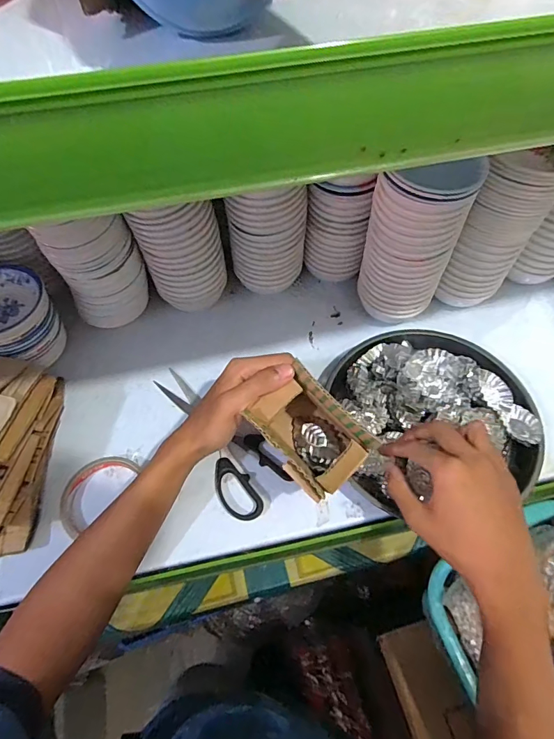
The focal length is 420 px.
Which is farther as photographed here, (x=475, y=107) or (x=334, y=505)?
(x=334, y=505)

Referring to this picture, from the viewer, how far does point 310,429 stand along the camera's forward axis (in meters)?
0.38

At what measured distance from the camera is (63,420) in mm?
460

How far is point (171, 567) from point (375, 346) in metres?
0.32

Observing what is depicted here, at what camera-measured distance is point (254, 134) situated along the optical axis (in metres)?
0.16

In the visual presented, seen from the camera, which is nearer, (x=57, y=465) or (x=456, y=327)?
(x=57, y=465)

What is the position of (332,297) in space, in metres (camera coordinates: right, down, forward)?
(0.073, -0.094, 0.555)

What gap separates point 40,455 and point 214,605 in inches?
10.59

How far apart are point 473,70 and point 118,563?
383mm

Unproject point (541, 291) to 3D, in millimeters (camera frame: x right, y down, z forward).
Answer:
(350, -101, 565)

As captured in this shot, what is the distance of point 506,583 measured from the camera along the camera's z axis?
29.7cm

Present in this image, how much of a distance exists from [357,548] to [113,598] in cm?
29.7

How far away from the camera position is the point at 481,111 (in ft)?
0.56

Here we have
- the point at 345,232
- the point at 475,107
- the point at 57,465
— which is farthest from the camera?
the point at 345,232

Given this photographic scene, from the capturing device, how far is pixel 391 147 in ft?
0.56

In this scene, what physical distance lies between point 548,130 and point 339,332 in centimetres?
34.9

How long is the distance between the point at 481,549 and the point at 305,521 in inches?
6.30

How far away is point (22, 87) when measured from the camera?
0.12 m

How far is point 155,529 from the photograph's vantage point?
362 mm

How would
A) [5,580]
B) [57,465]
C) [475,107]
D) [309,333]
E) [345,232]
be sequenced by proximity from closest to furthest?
1. [475,107]
2. [5,580]
3. [57,465]
4. [345,232]
5. [309,333]

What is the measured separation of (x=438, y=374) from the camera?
45.8 centimetres

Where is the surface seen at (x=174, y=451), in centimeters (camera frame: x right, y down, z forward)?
(-9.0, 7.2, 35.9)

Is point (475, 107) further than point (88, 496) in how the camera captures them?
No
